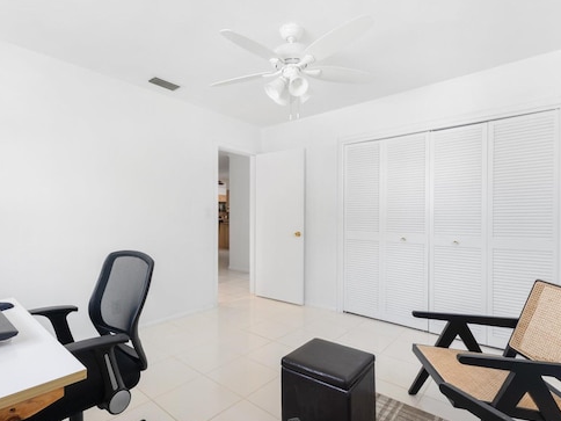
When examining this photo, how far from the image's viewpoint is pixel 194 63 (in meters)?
2.73

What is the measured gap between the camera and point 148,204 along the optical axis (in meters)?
3.26

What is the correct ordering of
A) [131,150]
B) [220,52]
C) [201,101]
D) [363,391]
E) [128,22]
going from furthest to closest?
[201,101] > [131,150] > [220,52] > [128,22] > [363,391]

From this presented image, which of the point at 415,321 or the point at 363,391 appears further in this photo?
the point at 415,321

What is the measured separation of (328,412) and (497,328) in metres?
2.23

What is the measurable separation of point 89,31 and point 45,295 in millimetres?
2122

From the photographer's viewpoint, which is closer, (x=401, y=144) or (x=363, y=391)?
(x=363, y=391)

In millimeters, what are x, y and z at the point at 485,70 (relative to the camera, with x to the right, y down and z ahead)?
(1850, -1283, 3118)

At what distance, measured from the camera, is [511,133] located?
302cm

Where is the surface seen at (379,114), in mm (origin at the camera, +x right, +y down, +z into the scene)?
(1100, -1090, 3733)

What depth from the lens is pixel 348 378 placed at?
152 cm

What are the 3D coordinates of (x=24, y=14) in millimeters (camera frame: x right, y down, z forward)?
(-1733, -1326, 1983)

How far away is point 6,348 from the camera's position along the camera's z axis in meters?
0.97

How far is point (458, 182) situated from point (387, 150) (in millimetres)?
780

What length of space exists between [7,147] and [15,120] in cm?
23

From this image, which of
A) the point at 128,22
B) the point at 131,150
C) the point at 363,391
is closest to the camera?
the point at 363,391

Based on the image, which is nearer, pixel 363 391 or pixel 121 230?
pixel 363 391

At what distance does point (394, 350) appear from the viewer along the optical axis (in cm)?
292

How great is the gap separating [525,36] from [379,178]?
5.37ft

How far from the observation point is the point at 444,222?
3320 mm

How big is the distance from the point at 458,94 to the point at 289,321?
289 cm

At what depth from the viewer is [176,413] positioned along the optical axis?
1871 millimetres

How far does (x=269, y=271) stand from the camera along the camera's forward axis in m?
4.52
